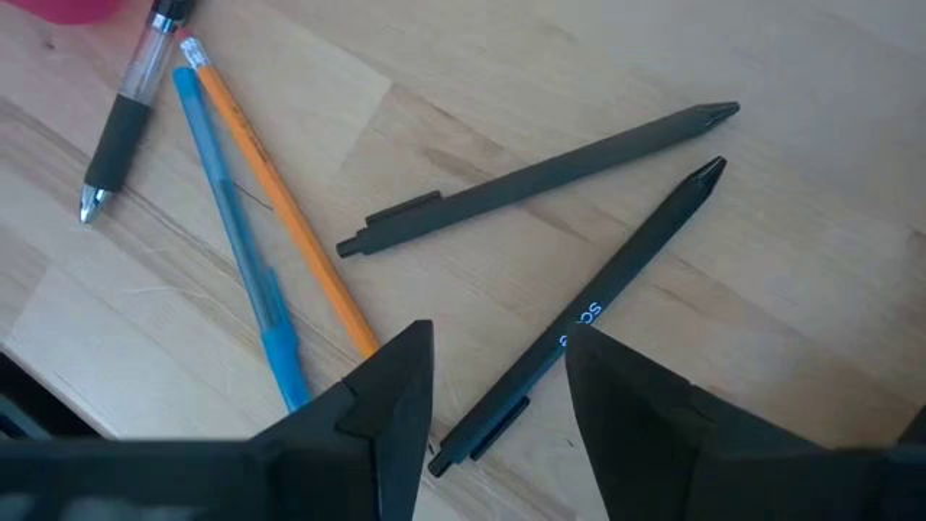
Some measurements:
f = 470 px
If you measured the black grip with a tape, what would you get along its longest side?
A. 4 cm
B. 8 cm
C. 1 cm
D. 2 cm
Answer:
A
Range to the black grip?
A. 4 cm
B. 9 cm
C. 19 cm
Answer:
C
Find the depth of the blue pen.
A. 27 cm
B. 18 cm
Answer:
B
How long would a straight line from the orange pencil @ (282, 217) to the black grip @ (130, 123) be?
A. 26 cm
B. 14 cm
C. 8 cm
Answer:
C
